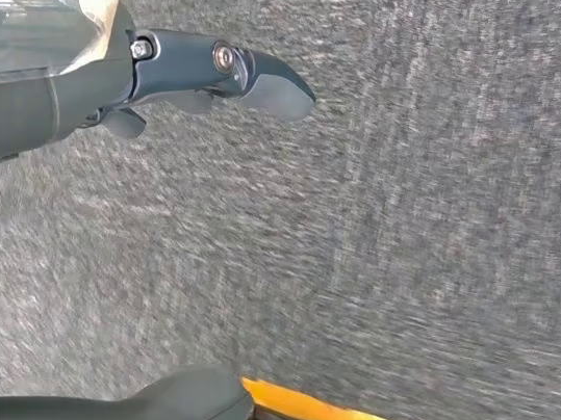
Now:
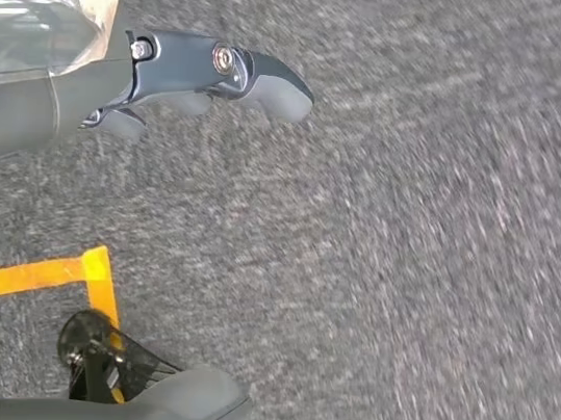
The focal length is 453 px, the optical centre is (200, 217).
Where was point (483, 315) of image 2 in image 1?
out of view
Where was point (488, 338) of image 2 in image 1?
out of view
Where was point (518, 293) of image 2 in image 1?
out of view
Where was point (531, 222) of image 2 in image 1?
out of view
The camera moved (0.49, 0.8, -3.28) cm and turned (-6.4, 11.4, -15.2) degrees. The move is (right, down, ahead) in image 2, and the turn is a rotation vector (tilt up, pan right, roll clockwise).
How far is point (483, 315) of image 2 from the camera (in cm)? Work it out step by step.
Match in image 1: out of view, so can't triangulate
Estimated depth ≈ 57.3 cm
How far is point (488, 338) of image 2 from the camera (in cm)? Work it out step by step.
Match in image 1: out of view, so can't triangulate
Estimated depth ≈ 57.1 cm
